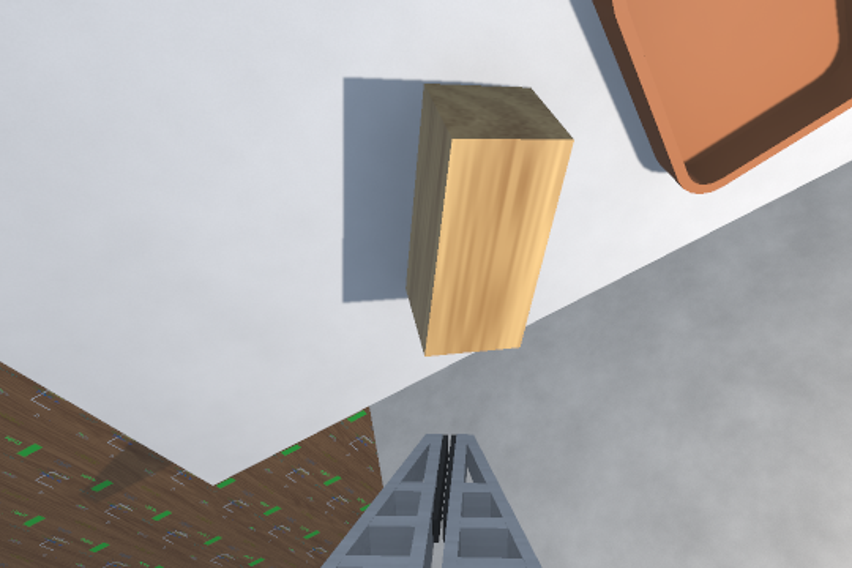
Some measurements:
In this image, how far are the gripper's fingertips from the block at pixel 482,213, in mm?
117 mm.
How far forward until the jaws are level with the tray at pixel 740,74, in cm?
19.0 cm.
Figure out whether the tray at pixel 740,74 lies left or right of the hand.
Right.
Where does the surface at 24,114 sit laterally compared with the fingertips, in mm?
156 mm left.
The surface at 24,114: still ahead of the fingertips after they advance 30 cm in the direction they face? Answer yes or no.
No.
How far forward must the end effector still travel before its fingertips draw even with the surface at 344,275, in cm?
16.1 cm.
